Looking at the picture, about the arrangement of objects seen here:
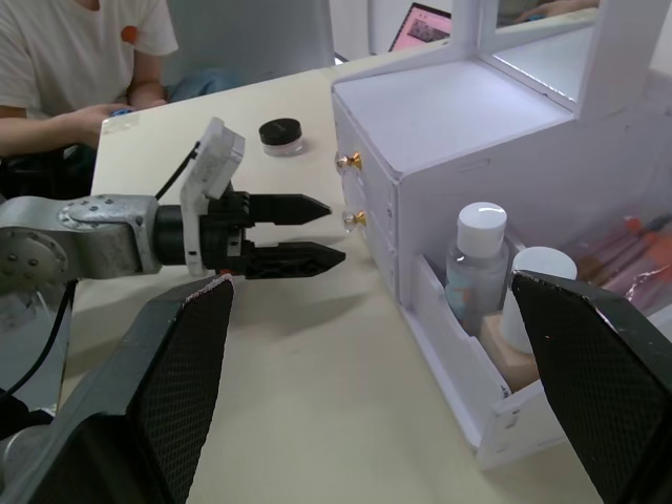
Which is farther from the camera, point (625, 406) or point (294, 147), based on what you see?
point (294, 147)

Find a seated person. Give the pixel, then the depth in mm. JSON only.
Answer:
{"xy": [84, 63], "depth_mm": 934}

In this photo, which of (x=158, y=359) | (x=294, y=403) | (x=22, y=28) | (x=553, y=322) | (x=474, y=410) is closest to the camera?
(x=158, y=359)

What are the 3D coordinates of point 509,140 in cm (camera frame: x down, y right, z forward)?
(-6.2, 9.8, 23.1)

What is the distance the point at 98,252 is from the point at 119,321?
0.07 metres

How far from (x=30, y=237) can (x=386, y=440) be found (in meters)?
0.27

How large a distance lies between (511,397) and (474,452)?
2.64 inches

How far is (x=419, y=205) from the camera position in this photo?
0.24 m

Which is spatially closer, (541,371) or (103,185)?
(541,371)

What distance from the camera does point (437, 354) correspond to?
26.1 centimetres

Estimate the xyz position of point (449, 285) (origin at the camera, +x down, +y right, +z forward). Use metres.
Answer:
(0.020, 0.063, 0.230)

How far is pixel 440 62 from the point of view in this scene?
0.35m

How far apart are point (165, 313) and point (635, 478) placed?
81 mm

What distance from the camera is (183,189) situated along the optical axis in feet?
0.92

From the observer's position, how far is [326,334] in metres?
0.30

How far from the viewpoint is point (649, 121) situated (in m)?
0.25

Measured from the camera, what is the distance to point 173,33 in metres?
1.06

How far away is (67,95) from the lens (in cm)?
95.0
